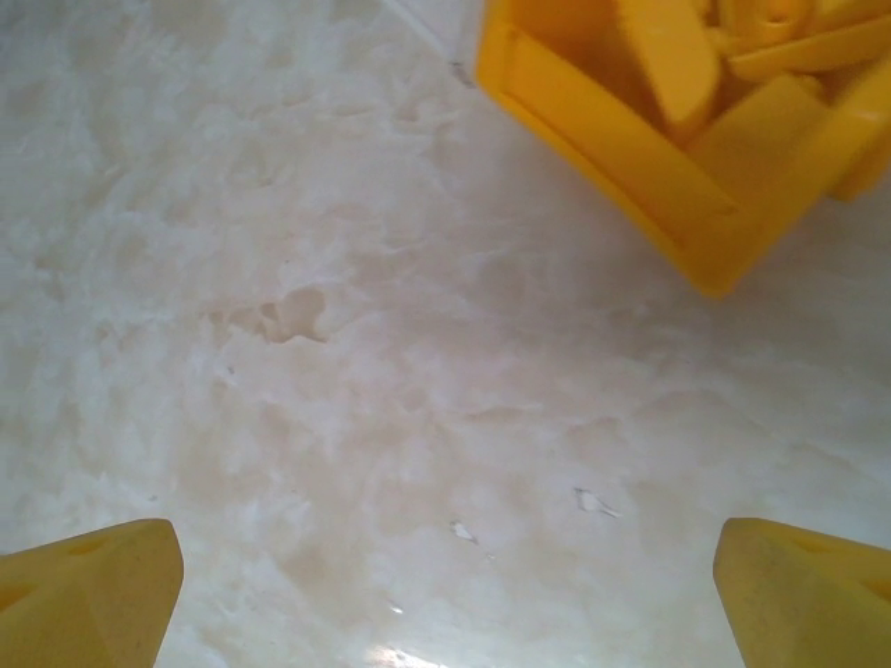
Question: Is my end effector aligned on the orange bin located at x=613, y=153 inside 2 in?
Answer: no

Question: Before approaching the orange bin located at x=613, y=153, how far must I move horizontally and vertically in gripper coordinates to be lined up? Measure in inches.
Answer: You'd move 2 in right and 2 in up.

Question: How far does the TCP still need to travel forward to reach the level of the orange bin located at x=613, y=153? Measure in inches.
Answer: 4 in along the approach axis.

